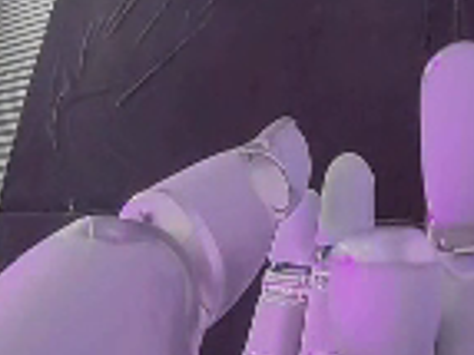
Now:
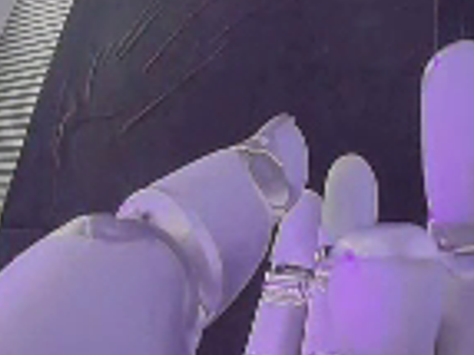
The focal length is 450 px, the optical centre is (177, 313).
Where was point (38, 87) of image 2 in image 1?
[30, 70]
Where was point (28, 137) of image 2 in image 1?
[22, 120]
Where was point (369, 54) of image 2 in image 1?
[360, 12]
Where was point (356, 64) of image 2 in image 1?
[347, 23]
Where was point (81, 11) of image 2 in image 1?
out of view
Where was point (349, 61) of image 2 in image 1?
[341, 20]
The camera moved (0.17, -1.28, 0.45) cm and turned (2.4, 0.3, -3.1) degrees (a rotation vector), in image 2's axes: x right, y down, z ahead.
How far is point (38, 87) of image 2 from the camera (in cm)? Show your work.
Match in image 1: (30, 70)
Lens distortion: too large to triangulate
Depth ≈ 128.5 cm
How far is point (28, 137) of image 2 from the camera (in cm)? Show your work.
Match in image 1: (22, 120)
Lens distortion: too large to triangulate
Depth ≈ 121.1 cm
